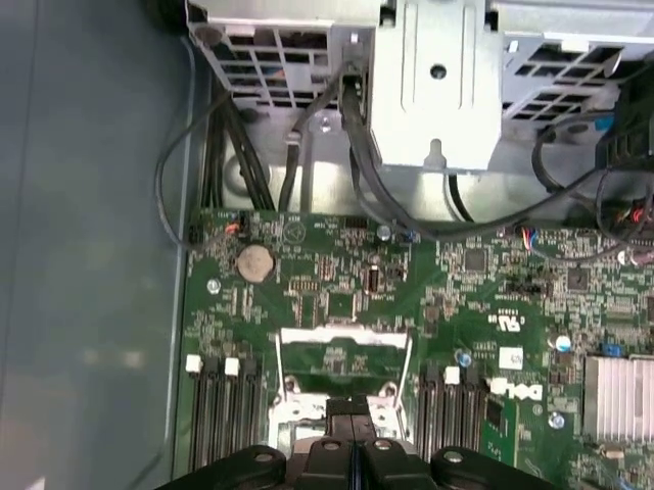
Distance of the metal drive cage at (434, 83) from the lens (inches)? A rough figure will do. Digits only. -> 6
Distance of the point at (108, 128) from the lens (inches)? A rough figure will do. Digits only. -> 6
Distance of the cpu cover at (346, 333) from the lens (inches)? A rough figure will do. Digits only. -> 9
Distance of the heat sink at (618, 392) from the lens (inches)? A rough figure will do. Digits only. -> 8
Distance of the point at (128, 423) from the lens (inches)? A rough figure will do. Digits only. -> 7
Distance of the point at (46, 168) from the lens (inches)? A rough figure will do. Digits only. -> 5
